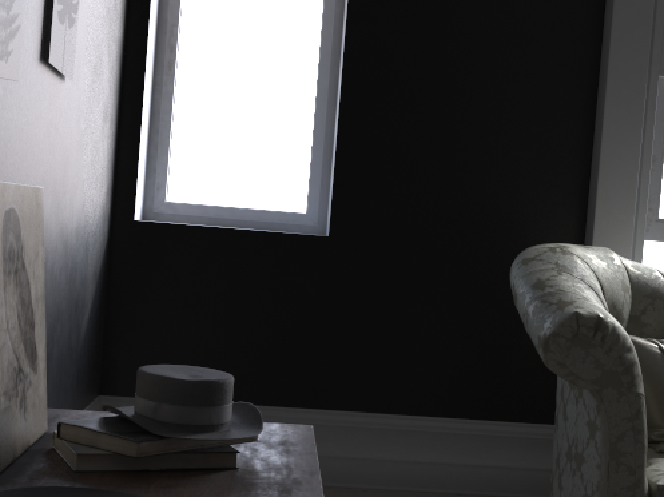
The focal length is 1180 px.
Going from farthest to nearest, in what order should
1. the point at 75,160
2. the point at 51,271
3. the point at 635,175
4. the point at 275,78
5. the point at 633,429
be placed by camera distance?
the point at 275,78, the point at 635,175, the point at 75,160, the point at 51,271, the point at 633,429

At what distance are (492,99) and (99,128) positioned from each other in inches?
66.8

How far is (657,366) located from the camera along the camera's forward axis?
411 centimetres

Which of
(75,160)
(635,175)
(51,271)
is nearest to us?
(51,271)

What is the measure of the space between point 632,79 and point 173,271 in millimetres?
2144

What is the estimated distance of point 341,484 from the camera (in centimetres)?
514

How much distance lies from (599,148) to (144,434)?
3557 mm

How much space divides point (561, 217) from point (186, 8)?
76.2 inches

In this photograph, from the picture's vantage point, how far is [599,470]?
11.7 ft

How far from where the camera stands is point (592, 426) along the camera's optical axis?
3.65m

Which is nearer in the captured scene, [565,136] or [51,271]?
[51,271]

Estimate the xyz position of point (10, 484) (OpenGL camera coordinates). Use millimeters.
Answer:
(-469, -345, -1767)

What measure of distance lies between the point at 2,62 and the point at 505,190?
2.70 metres

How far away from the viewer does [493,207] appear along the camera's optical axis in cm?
518

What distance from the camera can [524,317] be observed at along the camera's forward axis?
378 centimetres

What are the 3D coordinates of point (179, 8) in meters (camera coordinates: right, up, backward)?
(-0.68, 1.07, -5.40)

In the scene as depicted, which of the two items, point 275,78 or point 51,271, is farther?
point 275,78

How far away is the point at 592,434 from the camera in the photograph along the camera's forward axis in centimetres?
364

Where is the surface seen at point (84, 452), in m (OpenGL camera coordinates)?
(-0.39, -0.32, -1.89)

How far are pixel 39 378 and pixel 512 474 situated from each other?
135 inches

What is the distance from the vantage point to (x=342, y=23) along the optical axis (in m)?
5.44

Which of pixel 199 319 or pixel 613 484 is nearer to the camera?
pixel 613 484

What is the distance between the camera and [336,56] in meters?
5.44
